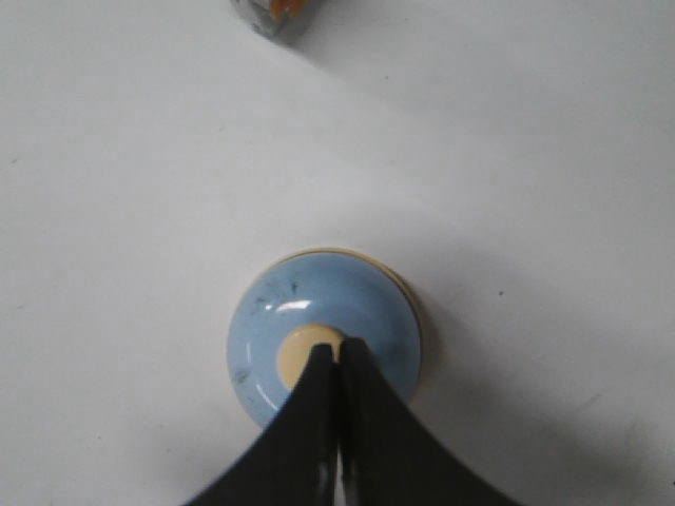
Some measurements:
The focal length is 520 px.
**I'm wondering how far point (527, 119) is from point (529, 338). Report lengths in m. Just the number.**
0.075

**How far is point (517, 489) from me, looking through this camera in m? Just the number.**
0.173

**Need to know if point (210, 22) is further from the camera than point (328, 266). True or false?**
true

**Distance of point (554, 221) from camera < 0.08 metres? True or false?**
false

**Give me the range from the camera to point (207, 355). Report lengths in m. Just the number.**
0.182

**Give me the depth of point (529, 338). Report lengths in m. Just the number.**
0.176

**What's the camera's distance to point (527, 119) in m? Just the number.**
0.181

